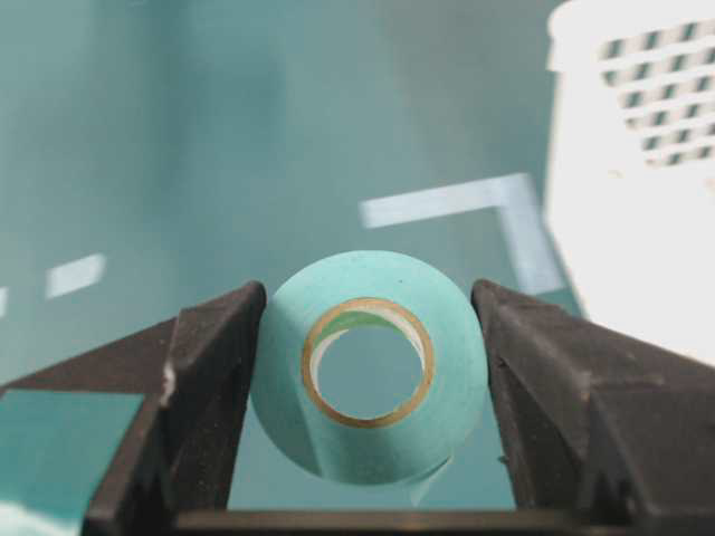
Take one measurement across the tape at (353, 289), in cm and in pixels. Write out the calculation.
True size ≈ 5.2 cm
Edge pixels: (369, 251), (369, 484)
Size in pixels = 484 − 251 = 233 px
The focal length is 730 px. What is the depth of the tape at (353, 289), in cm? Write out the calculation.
Distance from the camera = focal length × true size / size in pixels = 730 × 5.2 / 233 = 16.3 cm
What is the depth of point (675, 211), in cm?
35.7
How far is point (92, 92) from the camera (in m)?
0.450
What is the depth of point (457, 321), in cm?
15.7
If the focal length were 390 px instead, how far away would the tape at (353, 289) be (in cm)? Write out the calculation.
Distance from the camera = focal length × true size / size in pixels = 390 × 5.2 / 233 = 8.7 cm
